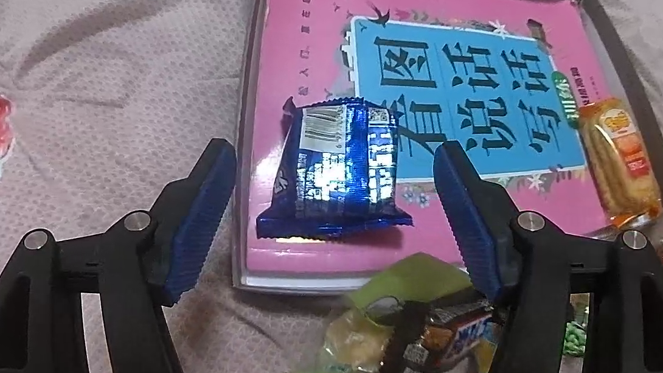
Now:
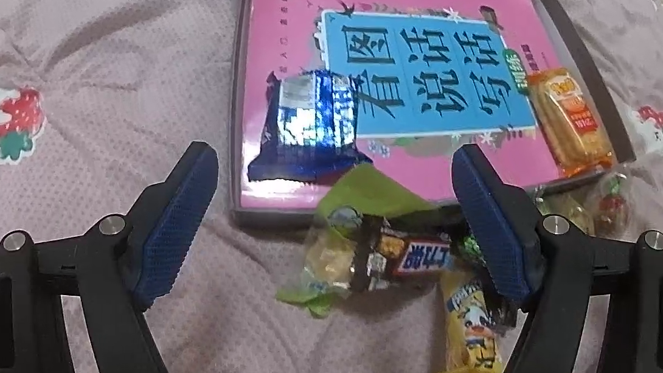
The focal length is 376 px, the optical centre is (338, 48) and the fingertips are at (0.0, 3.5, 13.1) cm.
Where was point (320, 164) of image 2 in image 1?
[349, 222]
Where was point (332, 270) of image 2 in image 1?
[358, 354]
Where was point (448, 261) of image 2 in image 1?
[488, 331]
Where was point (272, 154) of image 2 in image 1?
[288, 207]
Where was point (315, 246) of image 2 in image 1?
[338, 323]
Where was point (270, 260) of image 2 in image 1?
[283, 337]
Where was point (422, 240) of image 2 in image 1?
[468, 320]
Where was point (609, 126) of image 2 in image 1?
[656, 168]
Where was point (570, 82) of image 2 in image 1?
[623, 116]
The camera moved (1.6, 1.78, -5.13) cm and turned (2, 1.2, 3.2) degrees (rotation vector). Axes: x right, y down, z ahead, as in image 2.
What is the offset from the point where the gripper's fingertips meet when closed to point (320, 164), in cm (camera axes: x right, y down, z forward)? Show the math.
Same point in image 1: (349, 222)
Lens distortion: too large to triangulate
Depth ≈ 20.5 cm
Right of the camera ≈ -1.0 cm
Down from the camera ≈ 6.5 cm
From the fingertips = (right, down, depth) − fingertips = (-1.0, 6.5, 20.5) − (0.0, 3.5, 13.1) = (-1.0, 3.0, 7.4) cm
Between the fingers? no
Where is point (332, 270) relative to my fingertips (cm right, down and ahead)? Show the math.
Same point in image 1: (358, 354)
Lens distortion: too large to triangulate
Depth ≈ 16.2 cm
Right of the camera ≈ -0.3 cm
Down from the camera ≈ 10.9 cm
From the fingertips = (right, down, depth) − fingertips = (-0.3, 10.9, 16.2) − (0.0, 3.5, 13.1) = (-0.3, 7.4, 3.1) cm
Between the fingers? no
